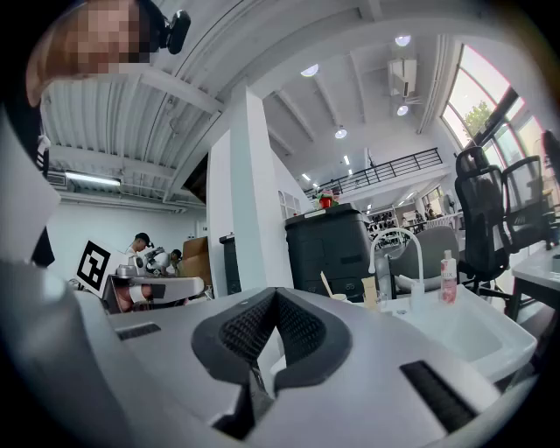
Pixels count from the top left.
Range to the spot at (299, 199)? 3.18 m.
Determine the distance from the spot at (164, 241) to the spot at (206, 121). 3.27 m.
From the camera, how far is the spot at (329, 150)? 5.37 m.
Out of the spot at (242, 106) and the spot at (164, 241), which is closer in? The spot at (242, 106).
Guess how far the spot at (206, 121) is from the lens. 1.43 m.
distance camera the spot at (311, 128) 4.76 m.
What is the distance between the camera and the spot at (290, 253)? 0.88 m.
